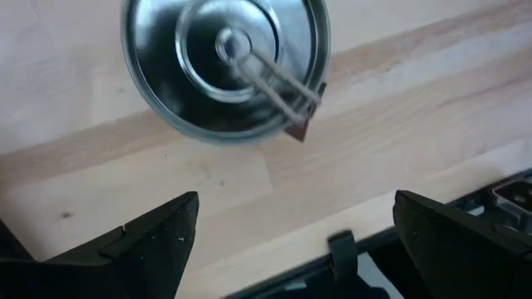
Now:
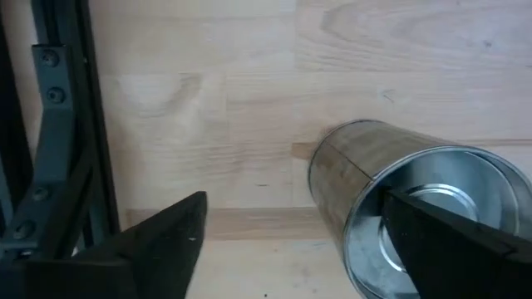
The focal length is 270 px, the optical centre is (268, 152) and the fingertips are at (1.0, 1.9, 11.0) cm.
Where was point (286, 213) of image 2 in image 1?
[152, 115]
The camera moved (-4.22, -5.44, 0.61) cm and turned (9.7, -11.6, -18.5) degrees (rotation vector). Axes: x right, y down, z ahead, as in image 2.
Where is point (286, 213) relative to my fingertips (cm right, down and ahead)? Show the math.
Same point in image 1: (152, 115)
Lens distortion: small
Without the rotation = (152, 115) rotated by (-9.7, 11.6, 18.5) degrees = (222, 137)
Shift in y = 137 - 213 = -76 px
Pixels from centre = 137 - 152 = -15 px
Depth = (focal length * move down - pixels from centre * move ahead) / shift = (270 * (-5.44) - (-15) * 0.61) / (-76) = (-1468.8 - (-9.15)) / (-76) = -1459.65 / (-76) = 19.2 cm
Right of the camera = (x - centre x) * depth / focal length = (286 - 268) * 19.2 / 270 = 1.3 cm
Down from the camera = (y - centre y) * depth / focal length = (213 - 152) * 19.2 / 270 = 4.3 cm
From the fingertips = (right, down, depth) - fingertips = (1.3, 4.3, 19.2) - (1.0, 1.9, 11.0) = (0.3, 2.4, 8.2) cm
Between the fingers? no
